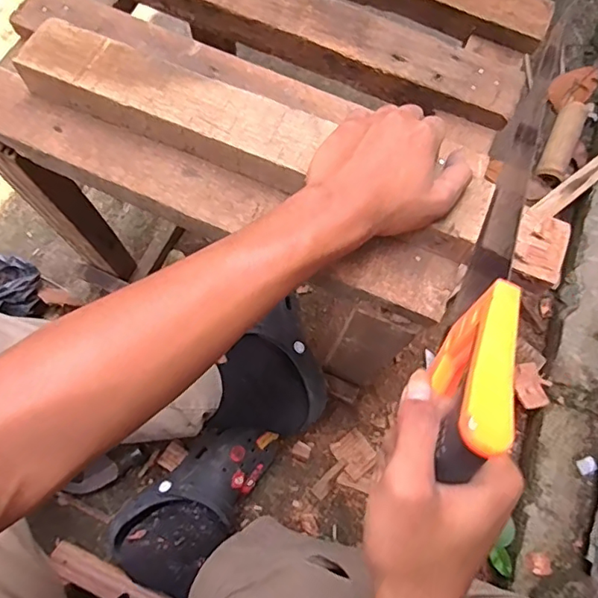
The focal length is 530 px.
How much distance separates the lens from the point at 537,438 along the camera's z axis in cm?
77.4

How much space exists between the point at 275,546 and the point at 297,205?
45.0cm

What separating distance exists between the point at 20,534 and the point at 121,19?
47.6 centimetres

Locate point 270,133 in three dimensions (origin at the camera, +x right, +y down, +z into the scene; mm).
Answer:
(-23, -131, 409)

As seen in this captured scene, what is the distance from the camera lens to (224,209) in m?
0.433

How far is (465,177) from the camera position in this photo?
0.382m

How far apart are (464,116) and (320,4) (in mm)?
180

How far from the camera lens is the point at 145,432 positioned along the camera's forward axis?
596 millimetres

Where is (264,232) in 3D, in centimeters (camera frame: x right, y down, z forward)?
(-2.2, -4.3, 33.7)

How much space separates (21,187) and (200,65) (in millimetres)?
222

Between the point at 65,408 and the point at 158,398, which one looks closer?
the point at 65,408

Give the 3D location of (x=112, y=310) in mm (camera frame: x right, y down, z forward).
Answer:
(-100, 6, 283)

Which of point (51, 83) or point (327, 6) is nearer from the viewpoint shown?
point (51, 83)

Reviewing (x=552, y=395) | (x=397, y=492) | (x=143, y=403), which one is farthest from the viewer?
(x=552, y=395)

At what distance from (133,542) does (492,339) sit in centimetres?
54.9

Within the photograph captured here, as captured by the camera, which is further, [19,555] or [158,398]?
[19,555]

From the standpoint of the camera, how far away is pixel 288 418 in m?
0.679

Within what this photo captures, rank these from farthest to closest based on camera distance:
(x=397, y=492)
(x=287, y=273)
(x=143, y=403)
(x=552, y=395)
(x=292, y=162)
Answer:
(x=552, y=395) > (x=292, y=162) > (x=287, y=273) > (x=143, y=403) > (x=397, y=492)

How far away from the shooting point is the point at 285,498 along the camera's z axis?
0.772 metres

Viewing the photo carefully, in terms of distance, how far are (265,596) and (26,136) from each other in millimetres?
521

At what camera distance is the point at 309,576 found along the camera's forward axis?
0.597 metres

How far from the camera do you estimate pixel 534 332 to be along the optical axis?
0.879 meters

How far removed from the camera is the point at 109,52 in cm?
42.4
